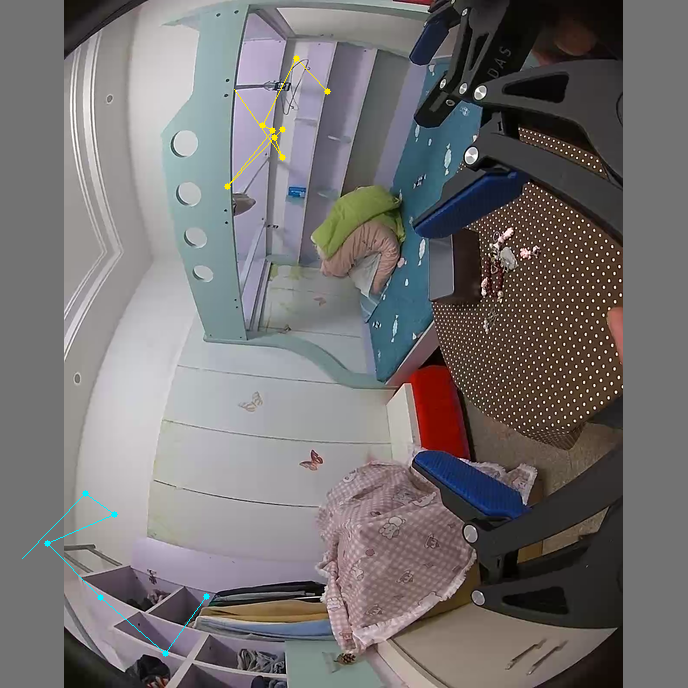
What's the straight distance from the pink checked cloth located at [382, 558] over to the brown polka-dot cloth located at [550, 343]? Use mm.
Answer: Approx. 698 mm.
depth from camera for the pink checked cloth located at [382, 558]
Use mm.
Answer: Approx. 562 mm.
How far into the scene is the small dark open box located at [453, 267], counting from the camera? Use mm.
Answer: Approx. 422 mm.
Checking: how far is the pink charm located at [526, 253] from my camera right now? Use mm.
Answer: Approx. 309 mm.
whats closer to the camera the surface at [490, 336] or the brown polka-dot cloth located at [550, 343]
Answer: The brown polka-dot cloth located at [550, 343].
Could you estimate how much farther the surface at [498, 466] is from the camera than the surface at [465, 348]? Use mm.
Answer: Approx. 331 mm.
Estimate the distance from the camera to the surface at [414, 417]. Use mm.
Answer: Approx. 1347 mm.
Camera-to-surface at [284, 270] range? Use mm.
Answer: Approx. 2218 mm.
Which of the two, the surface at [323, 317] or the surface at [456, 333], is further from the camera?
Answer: The surface at [323, 317].
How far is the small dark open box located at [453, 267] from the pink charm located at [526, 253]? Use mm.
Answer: Approx. 140 mm.
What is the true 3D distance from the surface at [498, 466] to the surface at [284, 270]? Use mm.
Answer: Approx. 2110 mm.
